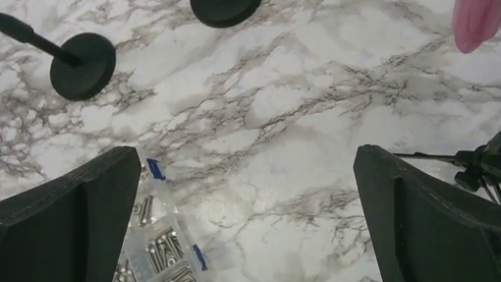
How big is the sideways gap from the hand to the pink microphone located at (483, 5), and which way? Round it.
6 in right
